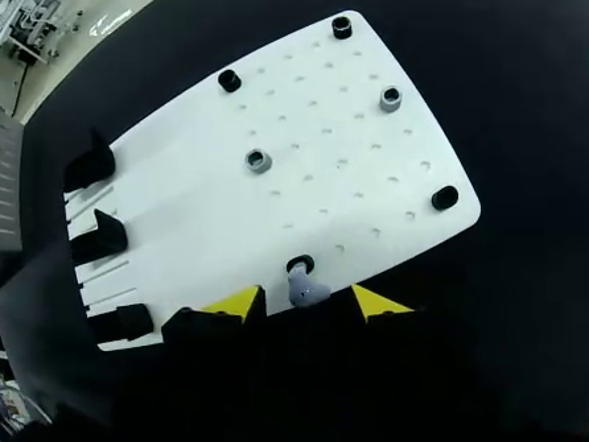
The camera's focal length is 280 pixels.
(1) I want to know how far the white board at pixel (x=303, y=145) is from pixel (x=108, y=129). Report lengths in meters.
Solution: 0.18 meters
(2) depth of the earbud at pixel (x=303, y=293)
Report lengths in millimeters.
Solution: 122 millimeters
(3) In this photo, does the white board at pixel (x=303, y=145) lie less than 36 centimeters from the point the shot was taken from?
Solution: Yes
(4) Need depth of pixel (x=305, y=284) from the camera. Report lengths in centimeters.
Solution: 13 centimeters
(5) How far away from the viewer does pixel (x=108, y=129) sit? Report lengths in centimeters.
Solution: 20 centimeters
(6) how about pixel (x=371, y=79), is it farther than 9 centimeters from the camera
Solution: Yes
